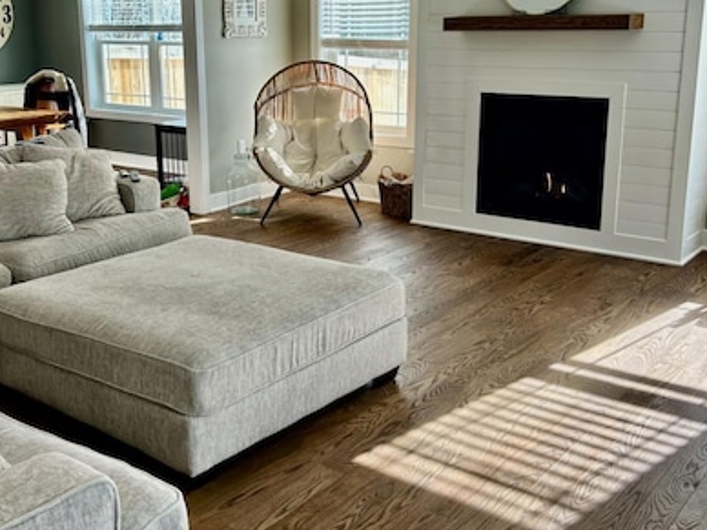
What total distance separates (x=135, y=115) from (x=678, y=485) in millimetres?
6688

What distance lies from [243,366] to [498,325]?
184cm

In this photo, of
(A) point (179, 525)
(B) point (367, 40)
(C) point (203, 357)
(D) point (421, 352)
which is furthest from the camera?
(B) point (367, 40)

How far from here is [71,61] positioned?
859 cm

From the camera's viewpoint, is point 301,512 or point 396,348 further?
point 396,348

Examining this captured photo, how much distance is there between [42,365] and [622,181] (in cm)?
372

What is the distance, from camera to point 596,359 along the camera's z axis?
12.5 feet

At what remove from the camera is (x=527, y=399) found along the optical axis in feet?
11.2

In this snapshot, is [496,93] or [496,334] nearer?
[496,334]

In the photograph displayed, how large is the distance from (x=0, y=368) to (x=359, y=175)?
3.66 metres

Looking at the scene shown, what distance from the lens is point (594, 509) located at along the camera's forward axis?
2.69m

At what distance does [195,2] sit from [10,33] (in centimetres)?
344

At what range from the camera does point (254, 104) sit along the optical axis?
6727 millimetres

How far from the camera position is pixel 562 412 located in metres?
3.32

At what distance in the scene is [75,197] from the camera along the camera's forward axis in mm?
4345

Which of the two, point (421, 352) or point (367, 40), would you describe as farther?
point (367, 40)

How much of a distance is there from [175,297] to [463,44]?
3.41 meters

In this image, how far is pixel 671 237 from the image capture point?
5.22 m

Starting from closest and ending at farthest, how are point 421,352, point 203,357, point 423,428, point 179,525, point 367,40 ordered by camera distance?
point 179,525 → point 203,357 → point 423,428 → point 421,352 → point 367,40

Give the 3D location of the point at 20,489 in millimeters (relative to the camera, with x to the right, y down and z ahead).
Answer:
(-623, 420, 1562)

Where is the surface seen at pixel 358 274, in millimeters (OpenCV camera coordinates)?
(15, 34, 3330)

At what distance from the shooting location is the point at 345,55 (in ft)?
22.5

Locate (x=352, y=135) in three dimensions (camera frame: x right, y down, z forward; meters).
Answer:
(-0.01, -0.95, 6.16)
